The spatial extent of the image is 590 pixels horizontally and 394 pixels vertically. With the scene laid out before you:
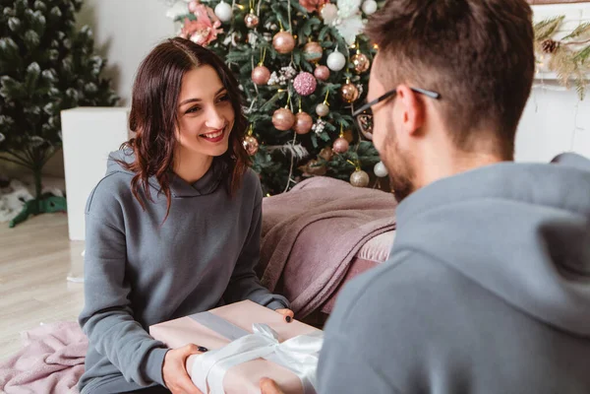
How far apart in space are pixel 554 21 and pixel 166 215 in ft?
6.85

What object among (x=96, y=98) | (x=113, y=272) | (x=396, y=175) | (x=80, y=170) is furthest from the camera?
(x=96, y=98)

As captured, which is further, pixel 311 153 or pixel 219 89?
pixel 311 153

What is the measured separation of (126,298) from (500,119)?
101cm

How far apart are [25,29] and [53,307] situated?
2015mm

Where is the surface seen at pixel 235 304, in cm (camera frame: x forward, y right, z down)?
(144, -14, 26)

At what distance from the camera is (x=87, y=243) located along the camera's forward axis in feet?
4.66

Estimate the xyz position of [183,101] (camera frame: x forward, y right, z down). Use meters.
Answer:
(1.40, -0.26, -0.22)

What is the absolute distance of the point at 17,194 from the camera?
12.9 feet

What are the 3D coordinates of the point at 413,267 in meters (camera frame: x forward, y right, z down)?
(0.61, 0.12, 0.07)

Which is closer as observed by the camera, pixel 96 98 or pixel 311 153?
pixel 311 153

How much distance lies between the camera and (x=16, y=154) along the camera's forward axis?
13.6ft

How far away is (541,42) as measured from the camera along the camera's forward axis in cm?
272

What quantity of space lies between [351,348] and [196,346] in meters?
0.65

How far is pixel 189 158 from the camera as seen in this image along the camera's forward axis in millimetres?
1490

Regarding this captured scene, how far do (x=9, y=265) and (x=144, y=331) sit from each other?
190 cm

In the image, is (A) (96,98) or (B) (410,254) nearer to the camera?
(B) (410,254)

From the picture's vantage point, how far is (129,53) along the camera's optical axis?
4.27 m

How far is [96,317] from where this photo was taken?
1.37m

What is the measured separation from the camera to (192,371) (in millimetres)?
1152

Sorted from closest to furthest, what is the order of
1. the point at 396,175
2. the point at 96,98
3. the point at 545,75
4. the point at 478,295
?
the point at 478,295, the point at 396,175, the point at 545,75, the point at 96,98

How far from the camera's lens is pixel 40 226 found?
3.65 m

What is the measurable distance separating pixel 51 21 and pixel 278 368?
3341 millimetres
